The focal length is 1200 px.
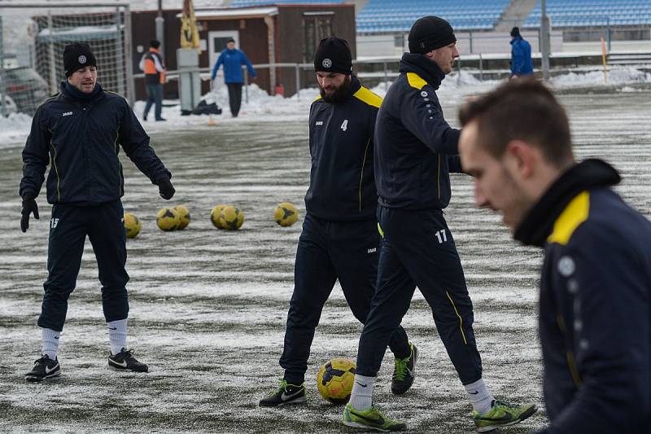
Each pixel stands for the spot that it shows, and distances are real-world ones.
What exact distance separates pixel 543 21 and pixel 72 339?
35.3m

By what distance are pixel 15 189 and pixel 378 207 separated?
13144 millimetres

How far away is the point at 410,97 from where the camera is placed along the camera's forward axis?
587cm

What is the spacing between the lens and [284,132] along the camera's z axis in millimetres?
27047

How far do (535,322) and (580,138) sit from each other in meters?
13.7

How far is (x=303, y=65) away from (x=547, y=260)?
38953mm

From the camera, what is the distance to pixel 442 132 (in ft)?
18.5

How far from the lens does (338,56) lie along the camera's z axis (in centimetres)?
644

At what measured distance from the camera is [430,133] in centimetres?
570

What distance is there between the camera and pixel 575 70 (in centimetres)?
4600

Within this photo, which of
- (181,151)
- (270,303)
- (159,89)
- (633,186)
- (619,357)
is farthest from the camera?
(159,89)

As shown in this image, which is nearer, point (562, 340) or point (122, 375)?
point (562, 340)

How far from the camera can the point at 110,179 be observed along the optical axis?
765 cm

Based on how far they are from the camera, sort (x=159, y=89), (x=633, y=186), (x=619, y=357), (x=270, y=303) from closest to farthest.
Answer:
(x=619, y=357)
(x=270, y=303)
(x=633, y=186)
(x=159, y=89)

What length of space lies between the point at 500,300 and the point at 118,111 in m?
3.30

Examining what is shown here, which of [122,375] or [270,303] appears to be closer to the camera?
[122,375]

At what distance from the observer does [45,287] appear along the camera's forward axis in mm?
7668

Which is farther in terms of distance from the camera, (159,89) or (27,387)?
(159,89)

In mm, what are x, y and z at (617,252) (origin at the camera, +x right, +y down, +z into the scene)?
(554, 66, 2275)

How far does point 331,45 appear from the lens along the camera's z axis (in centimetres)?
645

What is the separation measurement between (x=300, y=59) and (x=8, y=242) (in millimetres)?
30791

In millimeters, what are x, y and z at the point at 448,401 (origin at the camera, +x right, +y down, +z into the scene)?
(679, 1017, 6594)

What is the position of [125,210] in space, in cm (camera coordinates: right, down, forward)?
(-255, -8, 1527)
